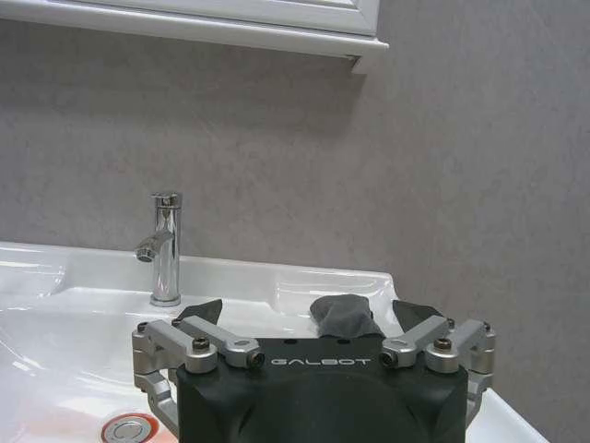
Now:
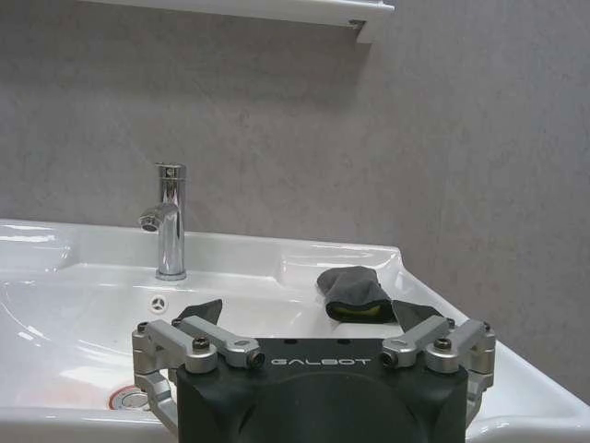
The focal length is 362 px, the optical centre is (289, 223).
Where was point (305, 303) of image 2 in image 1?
[298, 331]
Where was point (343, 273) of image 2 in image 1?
[336, 303]
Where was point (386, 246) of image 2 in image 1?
[379, 273]
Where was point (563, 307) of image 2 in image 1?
[552, 333]
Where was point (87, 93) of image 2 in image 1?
[84, 118]
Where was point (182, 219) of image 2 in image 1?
[177, 243]
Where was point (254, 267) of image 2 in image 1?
[248, 292]
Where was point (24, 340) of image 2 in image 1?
[18, 369]
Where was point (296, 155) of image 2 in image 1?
[291, 182]
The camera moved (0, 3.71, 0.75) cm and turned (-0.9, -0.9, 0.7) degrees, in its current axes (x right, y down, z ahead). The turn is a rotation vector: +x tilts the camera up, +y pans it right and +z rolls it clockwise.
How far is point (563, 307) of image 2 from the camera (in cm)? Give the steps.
Match in image 1: (552, 333)
Lens distortion: small
Without the rotation = (552, 333) rotated by (0.9, 0.9, -0.7) degrees = (561, 325)
Shift in y = 325 - 307 = 18 px
Pixels from centre = 325 - 223 = 102 px
Depth = (focal length * move down - pixels from centre * move ahead) / shift = (362 * 3.71 - 102 * 0.75) / 18 = (1343.02 - 76.5) / 18 = 1266.52 / 18 = 70.4 cm
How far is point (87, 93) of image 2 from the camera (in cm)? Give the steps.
Match in image 1: (84, 118)
Lens distortion: small
Without the rotation = (84, 118) rotated by (0.9, 0.9, -0.7) degrees = (89, 115)
Shift in y = 115 - 93 = 22 px
Pixels from centre = 115 - 223 = -108 px
Depth = (focal length * move down - pixels from centre * move ahead) / shift = (362 * 3.71 - (-108) * 0.75) / 22 = (1343.02 - (-81)) / 22 = 1424.02 / 22 = 64.7 cm
